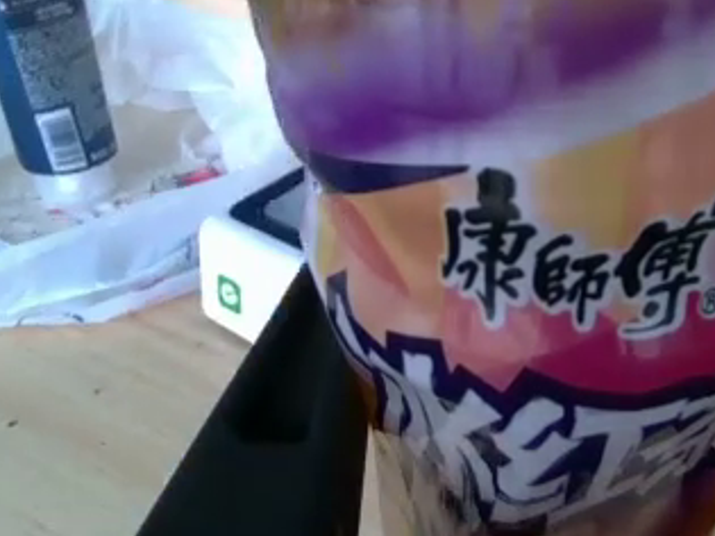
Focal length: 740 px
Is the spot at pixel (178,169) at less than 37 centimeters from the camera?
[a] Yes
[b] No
[b] No
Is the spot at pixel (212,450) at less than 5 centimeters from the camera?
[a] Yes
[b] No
[b] No
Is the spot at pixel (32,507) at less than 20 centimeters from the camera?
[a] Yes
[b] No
[b] No
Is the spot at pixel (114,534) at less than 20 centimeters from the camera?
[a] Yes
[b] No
[b] No
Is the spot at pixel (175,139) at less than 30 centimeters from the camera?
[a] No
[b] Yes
[a] No
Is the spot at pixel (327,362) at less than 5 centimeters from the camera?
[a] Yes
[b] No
[b] No
